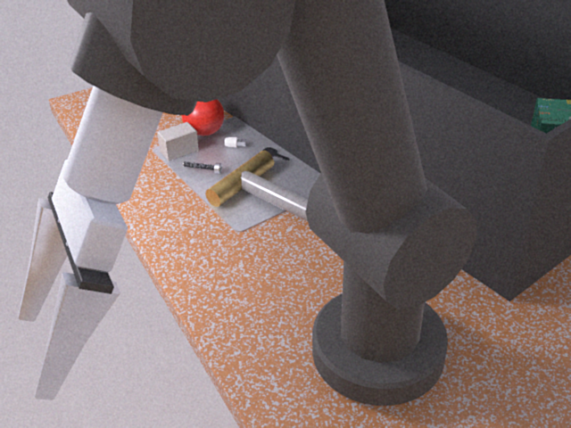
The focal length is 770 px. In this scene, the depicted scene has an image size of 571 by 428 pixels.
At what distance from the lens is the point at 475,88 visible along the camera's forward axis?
1.223 meters

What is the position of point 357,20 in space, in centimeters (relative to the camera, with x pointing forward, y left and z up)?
(48.8, -4.6, 12.3)

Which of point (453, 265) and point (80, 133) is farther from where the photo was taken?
point (453, 265)

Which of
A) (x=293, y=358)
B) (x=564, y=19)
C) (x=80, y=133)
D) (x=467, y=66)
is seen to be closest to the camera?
(x=80, y=133)

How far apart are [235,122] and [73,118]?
0.253m

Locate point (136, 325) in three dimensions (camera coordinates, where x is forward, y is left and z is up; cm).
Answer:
(209.8, 40.9, -30.7)

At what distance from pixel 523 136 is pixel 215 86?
403mm

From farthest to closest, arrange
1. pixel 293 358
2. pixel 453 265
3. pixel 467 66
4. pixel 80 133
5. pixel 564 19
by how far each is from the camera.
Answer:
pixel 467 66, pixel 564 19, pixel 293 358, pixel 453 265, pixel 80 133

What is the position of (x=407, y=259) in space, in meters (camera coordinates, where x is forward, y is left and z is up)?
(0.638, -0.102, -0.038)

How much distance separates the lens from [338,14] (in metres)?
0.479

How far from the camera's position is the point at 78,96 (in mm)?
1234

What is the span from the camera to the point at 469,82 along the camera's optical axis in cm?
123.8

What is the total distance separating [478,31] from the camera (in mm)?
1239

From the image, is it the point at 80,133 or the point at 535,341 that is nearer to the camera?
the point at 80,133

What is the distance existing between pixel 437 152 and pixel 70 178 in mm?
482

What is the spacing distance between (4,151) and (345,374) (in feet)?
7.579

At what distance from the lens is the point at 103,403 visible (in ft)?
6.240

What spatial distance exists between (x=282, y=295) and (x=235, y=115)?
15.25 inches

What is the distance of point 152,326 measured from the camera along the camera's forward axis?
2.095m

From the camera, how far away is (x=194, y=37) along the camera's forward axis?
428 millimetres

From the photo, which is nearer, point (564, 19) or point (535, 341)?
point (535, 341)

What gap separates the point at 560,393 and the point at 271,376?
292 millimetres

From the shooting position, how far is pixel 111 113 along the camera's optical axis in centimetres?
46.8
